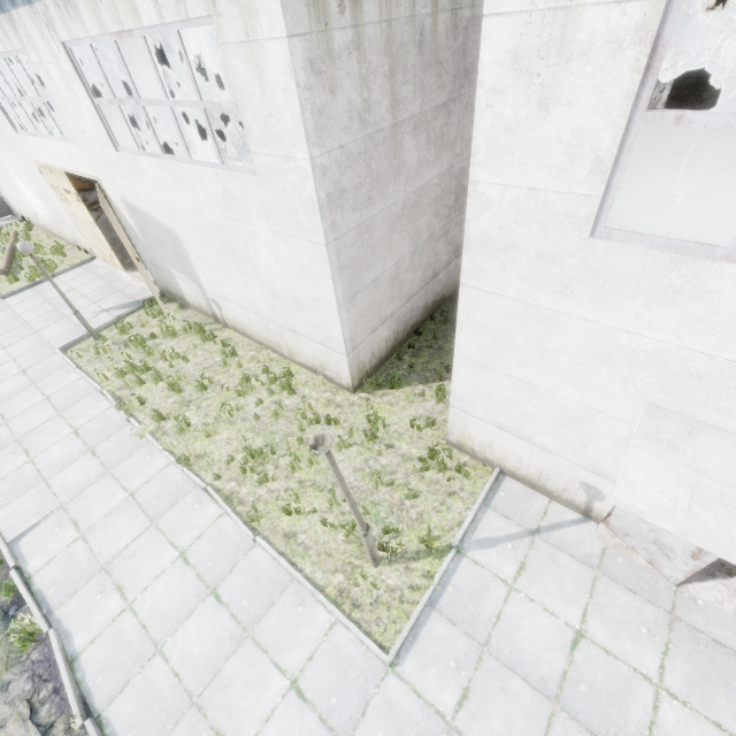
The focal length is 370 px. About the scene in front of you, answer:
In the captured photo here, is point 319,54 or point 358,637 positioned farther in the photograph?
point 358,637

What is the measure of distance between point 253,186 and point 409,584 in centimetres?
748

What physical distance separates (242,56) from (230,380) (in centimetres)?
705

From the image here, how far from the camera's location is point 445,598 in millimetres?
5879

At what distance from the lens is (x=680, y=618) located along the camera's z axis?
17.7 ft

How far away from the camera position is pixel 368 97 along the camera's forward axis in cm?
600

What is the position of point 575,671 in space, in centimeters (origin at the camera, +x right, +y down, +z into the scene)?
(288, 420, 511)

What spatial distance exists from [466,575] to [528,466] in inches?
85.7

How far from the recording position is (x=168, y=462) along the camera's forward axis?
8.28 meters

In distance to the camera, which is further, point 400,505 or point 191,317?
point 191,317

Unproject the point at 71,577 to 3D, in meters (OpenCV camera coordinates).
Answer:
(-5.37, 3.81, 6.68)

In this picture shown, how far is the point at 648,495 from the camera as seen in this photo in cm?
373

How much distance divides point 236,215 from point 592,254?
666cm

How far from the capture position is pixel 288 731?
16.2ft

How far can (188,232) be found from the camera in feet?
31.2

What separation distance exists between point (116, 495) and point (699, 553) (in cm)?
1018

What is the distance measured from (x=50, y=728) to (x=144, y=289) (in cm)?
1278

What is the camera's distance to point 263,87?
17.3 ft

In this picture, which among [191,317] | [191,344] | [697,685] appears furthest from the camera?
[191,317]

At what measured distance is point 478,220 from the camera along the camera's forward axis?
4473 mm

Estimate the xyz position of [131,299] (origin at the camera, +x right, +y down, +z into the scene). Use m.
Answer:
(-8.82, -2.55, 13.73)

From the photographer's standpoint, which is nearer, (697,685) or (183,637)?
(697,685)

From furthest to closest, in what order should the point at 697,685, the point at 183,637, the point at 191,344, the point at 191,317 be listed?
the point at 191,317 → the point at 191,344 → the point at 183,637 → the point at 697,685
